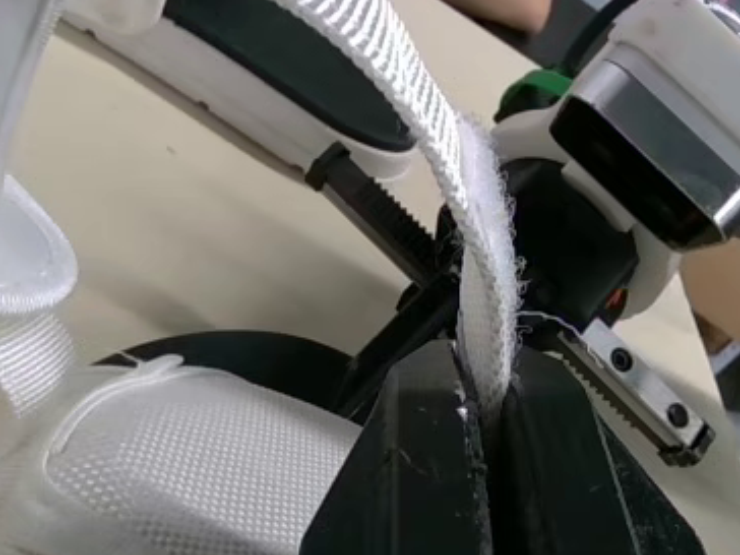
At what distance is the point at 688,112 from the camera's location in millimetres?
147

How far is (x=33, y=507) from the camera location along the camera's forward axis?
104 millimetres

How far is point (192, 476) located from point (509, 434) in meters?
0.061

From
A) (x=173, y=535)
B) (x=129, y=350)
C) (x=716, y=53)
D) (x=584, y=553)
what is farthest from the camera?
(x=129, y=350)

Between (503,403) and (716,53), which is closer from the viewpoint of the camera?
(503,403)

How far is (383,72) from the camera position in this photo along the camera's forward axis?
2.84 inches

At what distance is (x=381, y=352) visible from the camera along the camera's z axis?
0.186 meters

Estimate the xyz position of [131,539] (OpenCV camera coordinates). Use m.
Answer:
(-0.031, 0.034, 0.102)

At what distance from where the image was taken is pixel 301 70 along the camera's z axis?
32.9 cm

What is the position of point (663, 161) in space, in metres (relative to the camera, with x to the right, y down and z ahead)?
(0.055, -0.022, 0.148)

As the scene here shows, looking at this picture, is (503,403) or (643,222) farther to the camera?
(643,222)

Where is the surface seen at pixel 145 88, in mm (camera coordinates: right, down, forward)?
(-86, -72, 310)

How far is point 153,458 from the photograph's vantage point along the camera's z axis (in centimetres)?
11.8

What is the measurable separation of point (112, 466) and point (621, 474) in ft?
0.242

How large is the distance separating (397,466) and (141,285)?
0.591 ft

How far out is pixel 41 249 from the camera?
0.477ft

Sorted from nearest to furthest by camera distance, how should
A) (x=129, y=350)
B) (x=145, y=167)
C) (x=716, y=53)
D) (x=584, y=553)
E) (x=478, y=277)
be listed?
(x=584, y=553)
(x=478, y=277)
(x=716, y=53)
(x=129, y=350)
(x=145, y=167)

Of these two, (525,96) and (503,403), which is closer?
(503,403)

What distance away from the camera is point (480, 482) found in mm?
64

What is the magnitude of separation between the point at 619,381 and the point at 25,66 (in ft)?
0.498

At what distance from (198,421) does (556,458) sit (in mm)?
79

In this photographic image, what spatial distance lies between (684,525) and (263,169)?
0.874ft

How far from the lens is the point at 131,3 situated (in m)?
0.300
